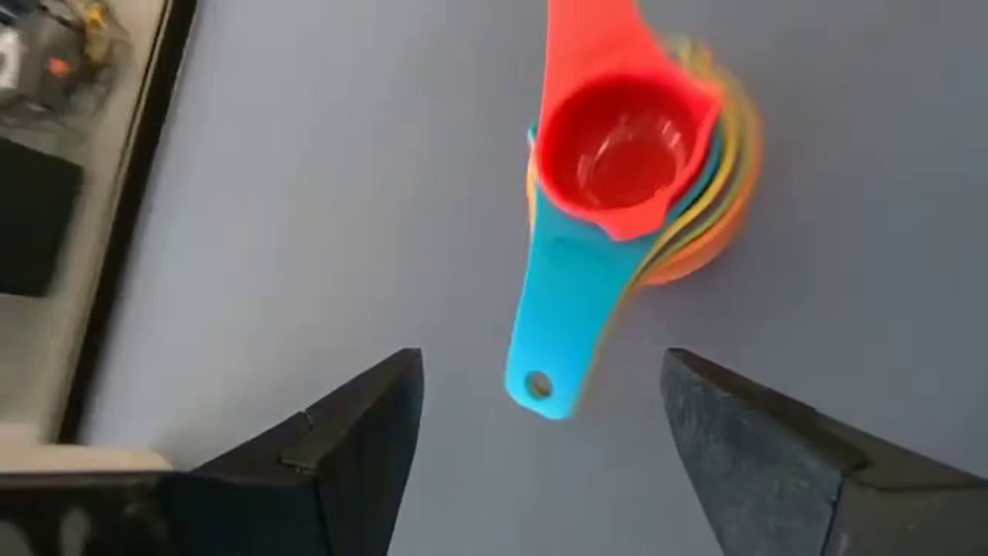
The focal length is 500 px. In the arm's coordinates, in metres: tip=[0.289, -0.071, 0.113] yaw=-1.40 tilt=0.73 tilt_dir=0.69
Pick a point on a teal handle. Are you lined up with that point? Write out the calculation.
Teal handle: at (556, 334)
Going straight down, the gripper lands at: (637, 393)
Gap right in the picture: about -0.016 m
Gap up in the picture: about 0.018 m
Picture right, in the arm's axes = (cos(yaw), sin(yaw)) = (cos(-1.40), sin(-1.40)) = (0.170, -0.985)
Picture up, in the arm's axes = (-sin(yaw), cos(yaw)) = (0.985, 0.170)
Move = gap right * picture right + gap up * picture up = -0.016 * (0.170, -0.985) + 0.018 * (0.985, 0.170) = (0.015, 0.019) m
Goal = tip + move = (0.289, -0.071) + (0.015, 0.019) = (0.304, -0.052) m
Length of the move = sqrt(0.015^2 + 0.019^2) = 0.024 m
Lined up (within 0.02 m)? 0.024 >= 0.02, so no
